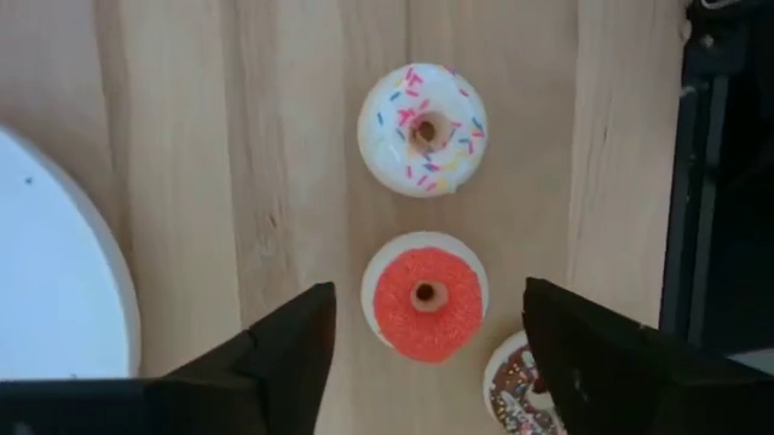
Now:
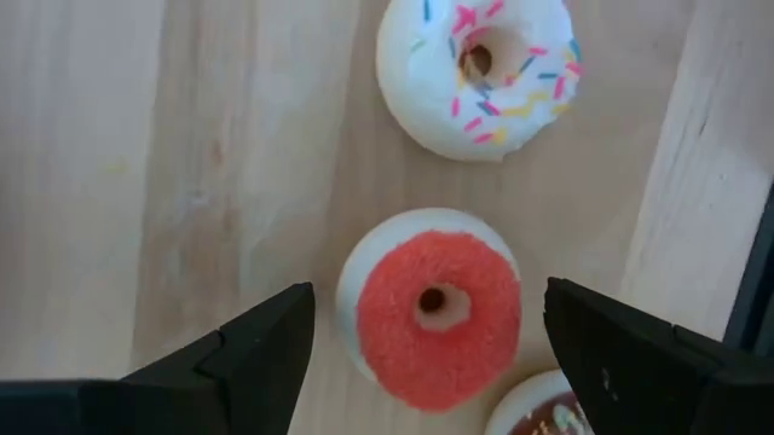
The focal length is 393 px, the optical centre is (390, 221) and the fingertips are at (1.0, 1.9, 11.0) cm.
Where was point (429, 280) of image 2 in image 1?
[415, 281]
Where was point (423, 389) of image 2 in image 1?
[423, 349]
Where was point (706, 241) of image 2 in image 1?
[629, 219]
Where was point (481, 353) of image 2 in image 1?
[458, 322]
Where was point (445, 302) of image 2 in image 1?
[434, 292]
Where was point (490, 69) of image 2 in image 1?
[433, 136]
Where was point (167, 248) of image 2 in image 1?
[253, 287]
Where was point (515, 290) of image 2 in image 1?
[474, 278]
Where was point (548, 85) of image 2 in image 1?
[464, 146]
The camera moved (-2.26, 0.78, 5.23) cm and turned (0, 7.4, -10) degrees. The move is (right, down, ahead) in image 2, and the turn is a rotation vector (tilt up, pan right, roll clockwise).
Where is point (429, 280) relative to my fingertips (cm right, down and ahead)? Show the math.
Same point in image 1: (415, 281)
Lens distortion: small
With the camera's turn undone = (415, 281) rotated by (0, -7.4, 10) degrees = (354, 280)
Shift in x = 354 − 429 = -75 px
Pixels from centre = 354 − 390 = -36 px
Depth = (focal length × move right − pixels from centre × move ahead) ÷ shift = (393 × (-2.26) − (-36) × 5.23) ÷ (-75) = (-888.18 − (-188.28)) ÷ (-75) = -699.9 ÷ (-75) = 9.3 cm
Right of the camera = (x − centre x) × depth ÷ focal length = (429 − 390) × 9.3 ÷ 393 = 0.9 cm
Down from the camera = (y − centre y) × depth ÷ focal length = (280 − 221) × 9.3 ÷ 393 = 1.4 cm
From the fingertips = (right, down, depth) − fingertips = (0.9, 1.4, 9.3) − (1.0, 1.9, 11.0) = (-0.1, -0.5, -1.7) cm
Between the fingers? maybe
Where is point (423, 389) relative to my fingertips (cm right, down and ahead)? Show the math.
Same point in image 1: (423, 349)
Lens distortion: small
With the camera's turn undone = (423, 349) rotated by (0, -7.4, 10) degrees = (350, 349)
Shift in x = 350 − 423 = -73 px
Pixels from centre = 350 − 390 = -40 px
Depth = (focal length × move right − pixels from centre × move ahead) ÷ shift = (393 × (-2.26) − (-40) × 5.23) ÷ (-73) = (-888.18 − (-209.2)) ÷ (-73) = -678.98 ÷ (-73) = 9.3 cm
Right of the camera = (x − centre x) × depth ÷ focal length = (423 − 390) × 9.3 ÷ 393 = 0.8 cm
Down from the camera = (y − centre y) × depth ÷ focal length = (389 − 221) × 9.3 ÷ 393 = 4.0 cm
From the fingertips = (right, down, depth) − fingertips = (0.8, 4.0, 9.3) − (1.0, 1.9, 11.0) = (-0.2, 2.1, -1.7) cm
Between the fingers? maybe
